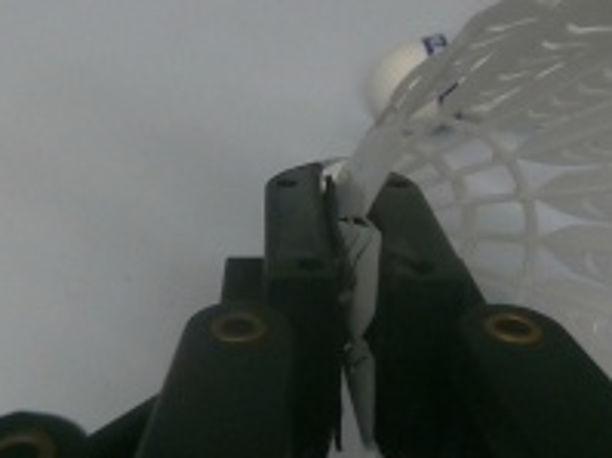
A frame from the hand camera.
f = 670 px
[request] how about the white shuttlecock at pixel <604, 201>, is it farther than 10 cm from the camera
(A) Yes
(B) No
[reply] (A) Yes
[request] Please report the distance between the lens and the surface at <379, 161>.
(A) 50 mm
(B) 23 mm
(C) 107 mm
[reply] (C) 107 mm
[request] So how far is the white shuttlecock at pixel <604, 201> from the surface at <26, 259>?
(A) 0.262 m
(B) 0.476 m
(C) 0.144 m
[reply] (C) 0.144 m
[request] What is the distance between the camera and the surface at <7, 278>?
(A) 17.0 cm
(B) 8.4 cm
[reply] (A) 17.0 cm
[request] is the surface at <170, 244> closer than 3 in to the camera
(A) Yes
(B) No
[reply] (B) No
